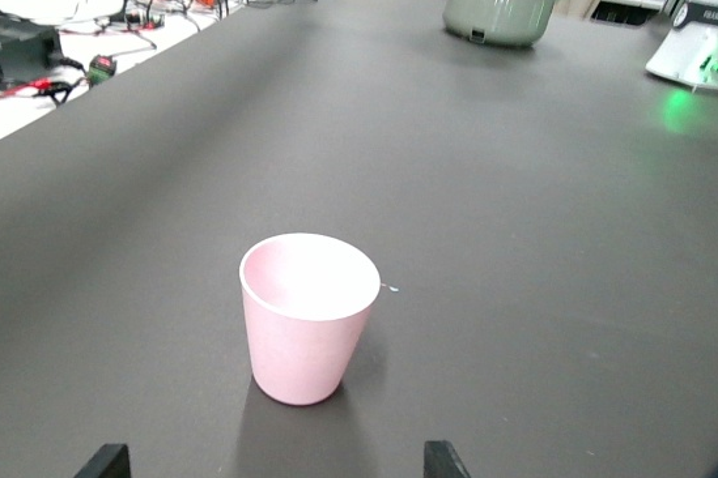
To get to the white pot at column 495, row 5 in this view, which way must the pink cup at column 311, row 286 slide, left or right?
right
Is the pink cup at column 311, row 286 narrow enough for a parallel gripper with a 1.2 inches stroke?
nope
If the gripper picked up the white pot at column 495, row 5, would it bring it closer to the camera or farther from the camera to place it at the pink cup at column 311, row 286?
closer
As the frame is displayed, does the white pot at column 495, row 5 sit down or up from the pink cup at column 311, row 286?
up
